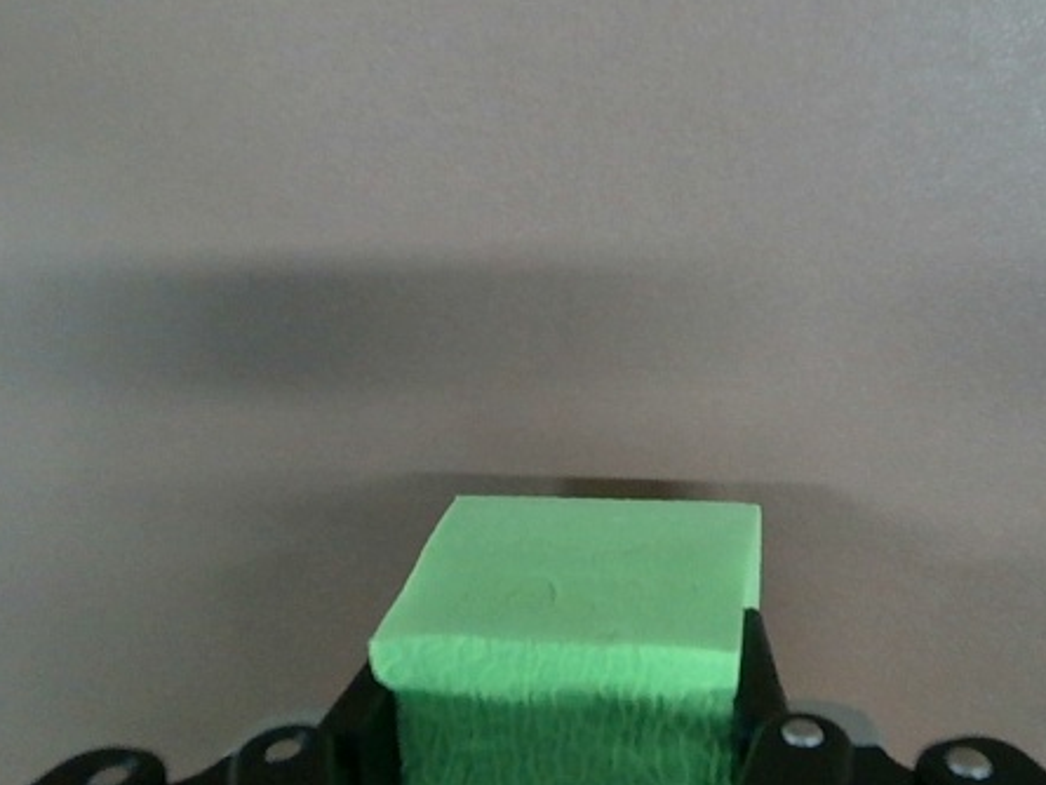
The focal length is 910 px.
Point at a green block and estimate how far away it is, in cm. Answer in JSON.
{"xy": [555, 649], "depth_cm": 12.4}
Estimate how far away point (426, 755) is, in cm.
12.8
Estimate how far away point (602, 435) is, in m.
0.210
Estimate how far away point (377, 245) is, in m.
0.211
